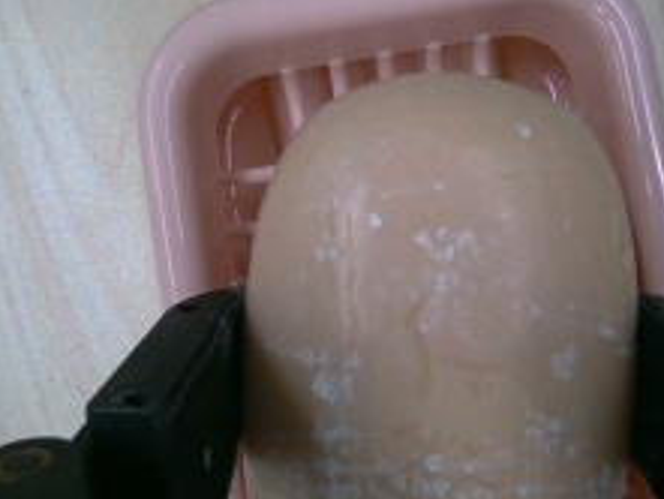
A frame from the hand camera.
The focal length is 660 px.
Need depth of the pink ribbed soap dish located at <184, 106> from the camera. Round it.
I'd say 11 cm.

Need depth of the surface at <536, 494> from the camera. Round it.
I'd say 7 cm.

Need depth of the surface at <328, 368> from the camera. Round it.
I'd say 8 cm.

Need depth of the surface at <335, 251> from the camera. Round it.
I'd say 8 cm.

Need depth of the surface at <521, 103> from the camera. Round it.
I'd say 8 cm.

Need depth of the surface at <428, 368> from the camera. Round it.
I'd say 7 cm.

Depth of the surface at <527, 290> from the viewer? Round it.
Estimated at 7 cm.

